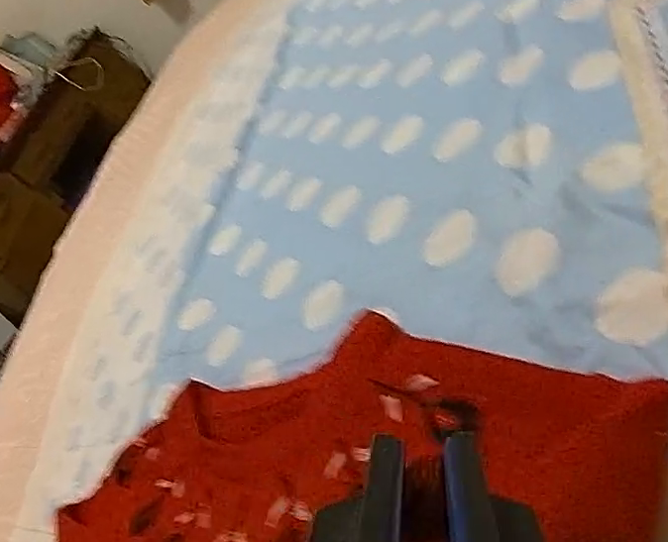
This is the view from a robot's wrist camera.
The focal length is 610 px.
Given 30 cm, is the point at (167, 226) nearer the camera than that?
no
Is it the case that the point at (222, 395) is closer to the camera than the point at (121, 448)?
yes
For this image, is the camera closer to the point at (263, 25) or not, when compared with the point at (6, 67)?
yes
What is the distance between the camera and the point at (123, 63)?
approx. 249.4 cm
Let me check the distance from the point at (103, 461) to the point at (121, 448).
approx. 2.8 cm
